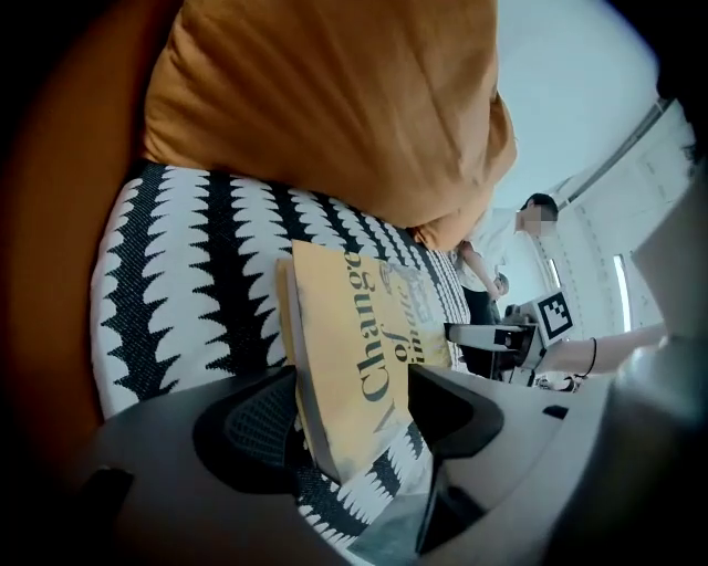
Prompt: Tell me if the point at (302, 138) is beyond 250 millimeters from the camera. Write 1 for yes and 0 for no.
Response: 0

Prompt: the depth at the point at (232, 326)? Give it in millimetres. Reply in plain English.
Response: From the viewpoint of this photo, the point at (232, 326) is 88 millimeters away.

Prompt: Which is the closer of the two, the book near (365, 355) or the point at (402, 286)? Reply in plain English.
Response: Between the book near (365, 355) and the point at (402, 286), the one that comes first in depth is the book near (365, 355).

Prompt: What distance is the point at (340, 283) from the camera at? Give it in millimetres. Reply in plain English.
Response: Along the camera's viewing axis, the point at (340, 283) is 121 millimeters out.

Prompt: Check whether the point at (261, 226) lies at a greater depth than the point at (366, 174). Write 1 for yes and 0 for no.
Response: 0

Prompt: dist the point at (259, 236) to the book near (365, 355)? Give it in millimetres. Reply in plain English.
Response: Taking depth into account, the point at (259, 236) and the book near (365, 355) are 126 millimeters apart.

